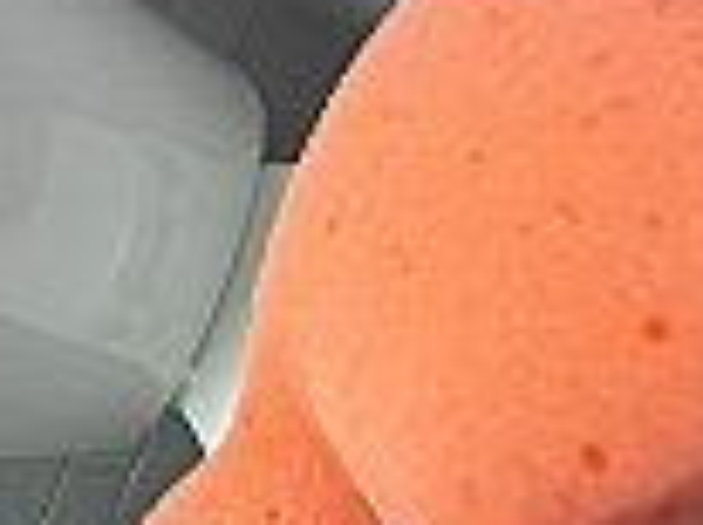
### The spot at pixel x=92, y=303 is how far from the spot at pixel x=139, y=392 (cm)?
About 8.7 centimeters.

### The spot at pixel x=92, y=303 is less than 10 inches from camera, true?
No.

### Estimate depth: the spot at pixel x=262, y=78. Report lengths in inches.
About 25.9 inches.

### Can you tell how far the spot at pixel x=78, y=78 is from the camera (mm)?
About 374 millimeters.

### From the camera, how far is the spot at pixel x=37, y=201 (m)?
About 0.368 meters.

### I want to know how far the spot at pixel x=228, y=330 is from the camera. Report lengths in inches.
About 18.0 inches.

